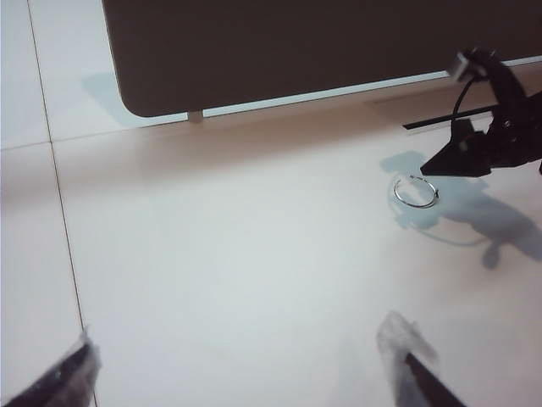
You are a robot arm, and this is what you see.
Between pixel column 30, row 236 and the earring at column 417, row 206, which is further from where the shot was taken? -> earring at column 417, row 206
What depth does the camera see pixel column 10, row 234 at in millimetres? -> 408
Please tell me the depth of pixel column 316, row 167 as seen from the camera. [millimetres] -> 545
